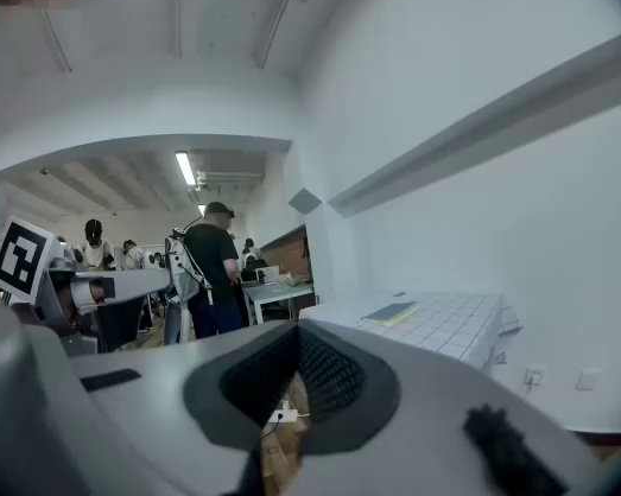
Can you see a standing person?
Yes.
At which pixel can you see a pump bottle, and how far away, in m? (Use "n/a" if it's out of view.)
n/a
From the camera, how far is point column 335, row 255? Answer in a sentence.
Seen from the camera, point column 335, row 255 lies at a depth of 1.4 metres.
